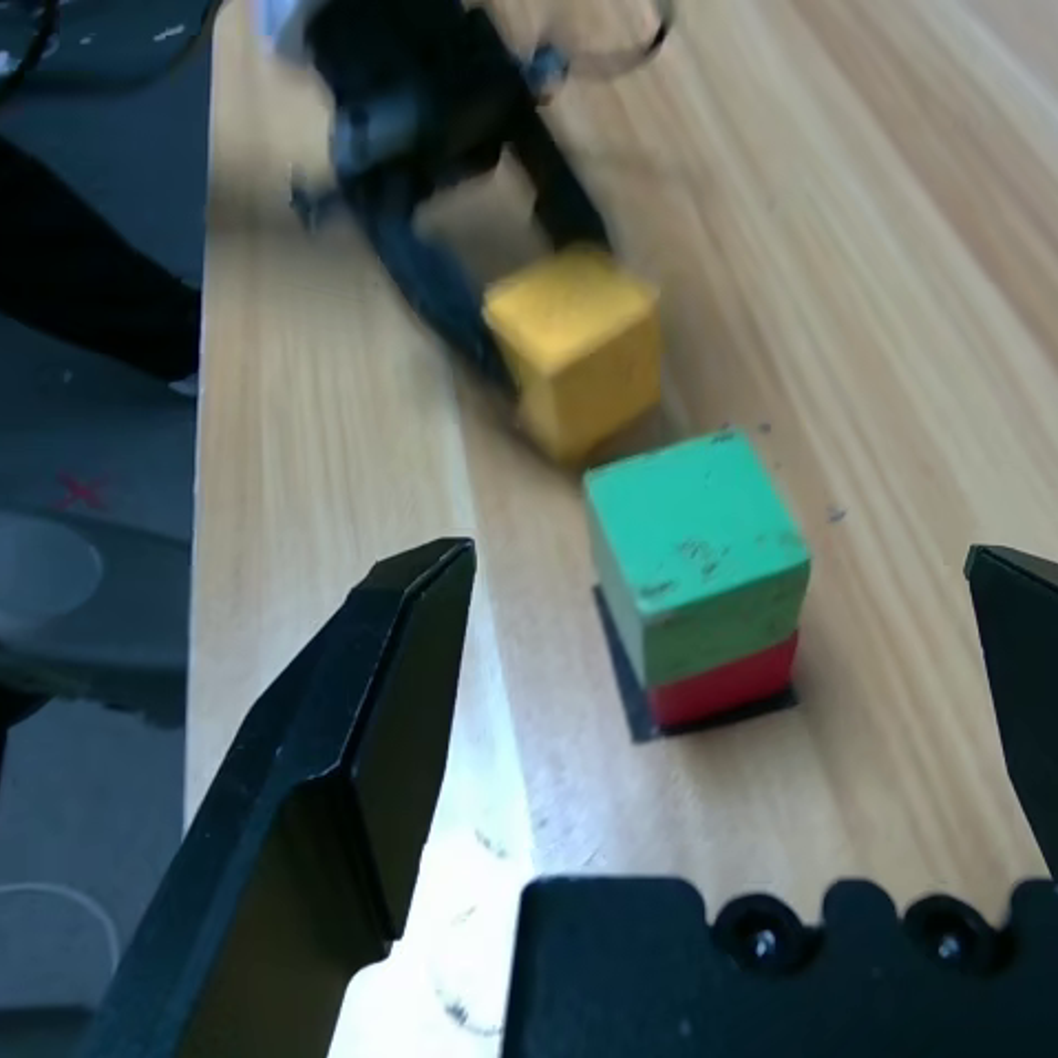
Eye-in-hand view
1. If the green block @ (701,557) were nudged toward the picture's centre line, which way would it travel, left or right?
Left.
2. Pushing a blind up over this picture from the bottom, which disappears first: the red block @ (732,685) or the yellow block @ (575,321)?
The red block.
